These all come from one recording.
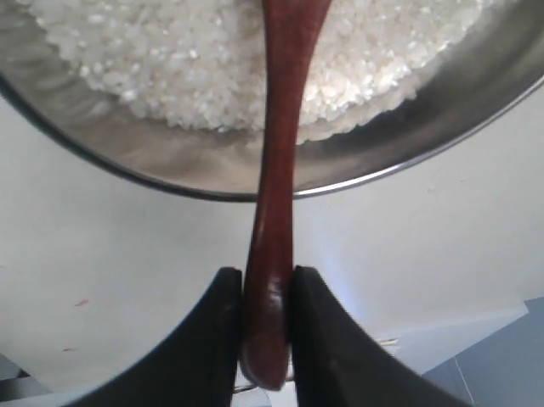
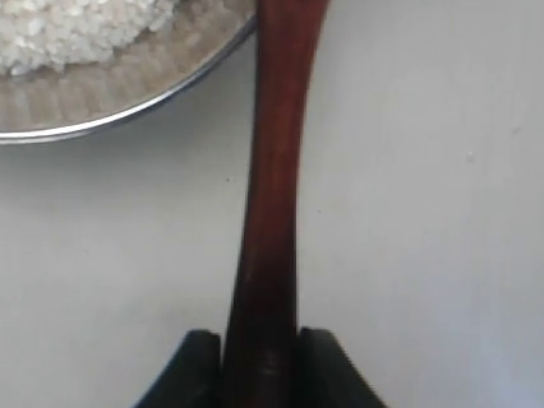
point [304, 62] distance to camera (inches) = 3.8
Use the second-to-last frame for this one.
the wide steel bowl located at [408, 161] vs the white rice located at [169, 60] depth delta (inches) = 1.0
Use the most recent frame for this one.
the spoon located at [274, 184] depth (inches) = 4.0
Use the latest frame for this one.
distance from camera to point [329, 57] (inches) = 9.3
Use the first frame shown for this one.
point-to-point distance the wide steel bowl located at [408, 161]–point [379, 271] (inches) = 11.2
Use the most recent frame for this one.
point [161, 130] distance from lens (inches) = 9.3
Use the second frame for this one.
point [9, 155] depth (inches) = 8.9
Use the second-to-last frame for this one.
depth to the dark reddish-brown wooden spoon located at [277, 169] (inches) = 4.0
